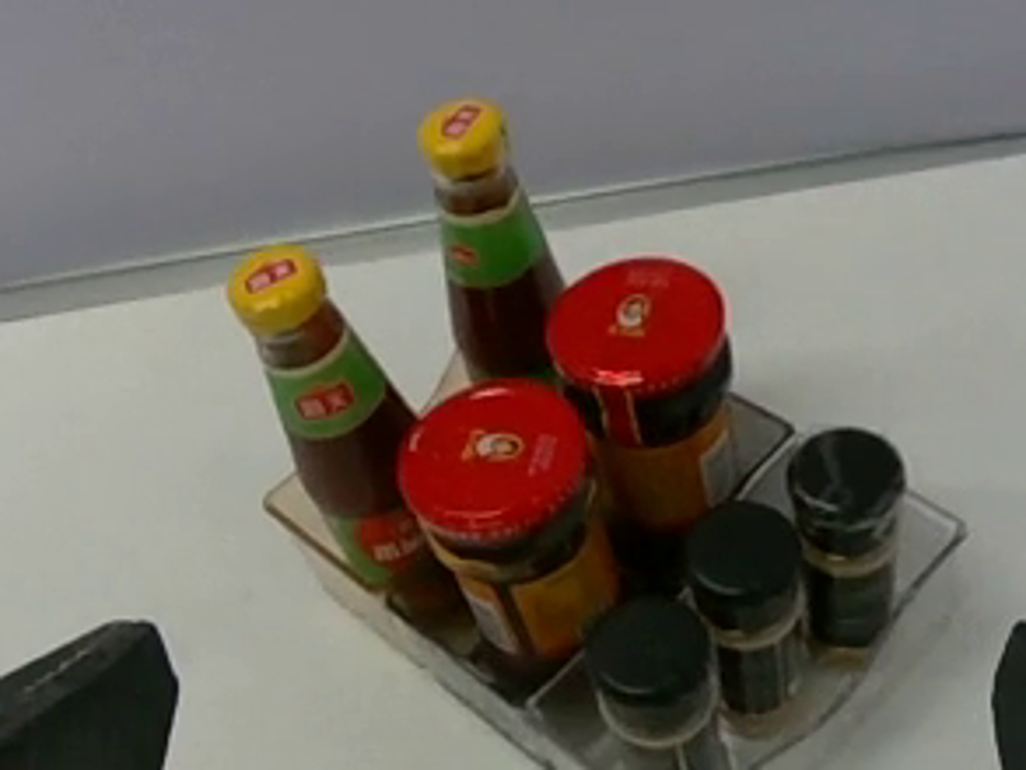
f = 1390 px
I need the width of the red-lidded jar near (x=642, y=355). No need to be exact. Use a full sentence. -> The span of the red-lidded jar near (x=642, y=355) from edge to edge is 0.05 m.
